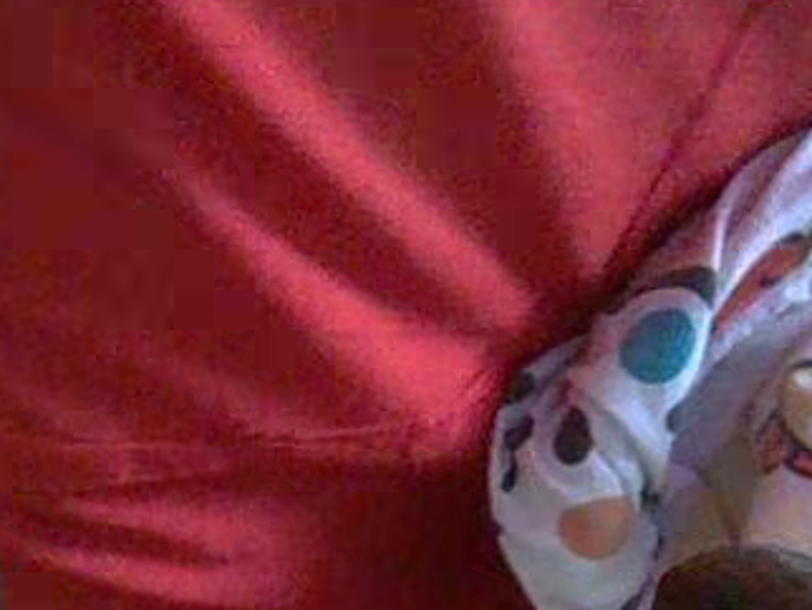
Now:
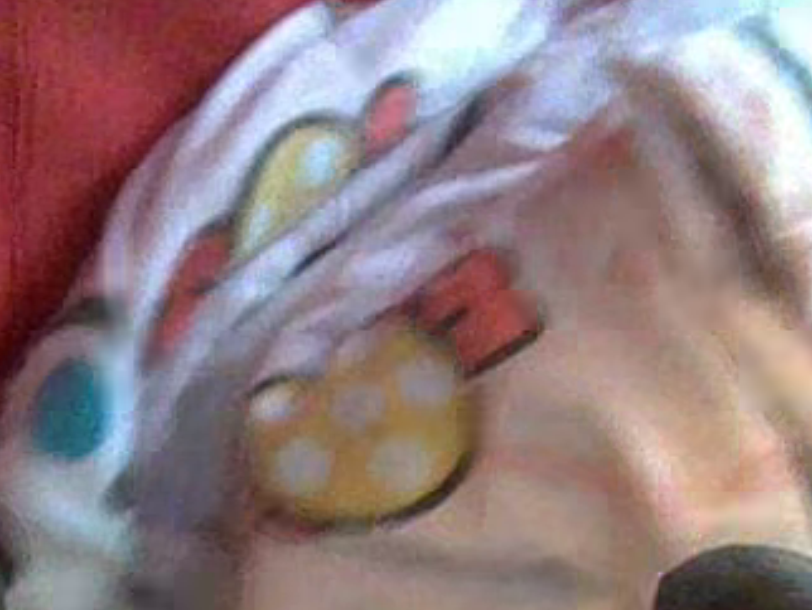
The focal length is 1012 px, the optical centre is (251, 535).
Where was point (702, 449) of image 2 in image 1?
out of view
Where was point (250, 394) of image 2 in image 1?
[789, 369]
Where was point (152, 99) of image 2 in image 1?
[764, 129]
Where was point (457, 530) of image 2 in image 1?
out of view
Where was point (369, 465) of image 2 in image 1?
out of view
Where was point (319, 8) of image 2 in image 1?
out of view
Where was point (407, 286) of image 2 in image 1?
out of view
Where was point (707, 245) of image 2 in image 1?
out of view
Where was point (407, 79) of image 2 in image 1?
out of view
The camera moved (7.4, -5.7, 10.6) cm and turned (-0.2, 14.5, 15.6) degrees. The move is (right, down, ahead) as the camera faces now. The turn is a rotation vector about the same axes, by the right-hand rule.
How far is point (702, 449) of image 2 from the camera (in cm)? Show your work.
Same point in image 1: out of view, so can't triangulate
Estimated depth ≈ 22.7 cm
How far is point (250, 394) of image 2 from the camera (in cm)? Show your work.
Same point in image 1: (789, 369)
Lens distortion: too large to triangulate
Estimated depth ≈ 27.7 cm
